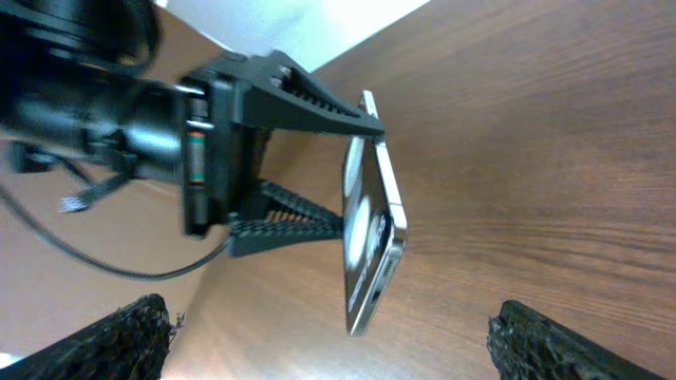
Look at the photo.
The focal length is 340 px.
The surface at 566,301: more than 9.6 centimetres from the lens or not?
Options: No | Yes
Yes
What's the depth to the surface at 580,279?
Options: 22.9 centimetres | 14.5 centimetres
22.9 centimetres
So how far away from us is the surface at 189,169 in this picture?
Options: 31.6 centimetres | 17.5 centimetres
17.5 centimetres
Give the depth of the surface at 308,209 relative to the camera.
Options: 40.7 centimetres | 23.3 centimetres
23.3 centimetres
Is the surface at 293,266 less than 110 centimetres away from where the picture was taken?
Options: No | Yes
Yes
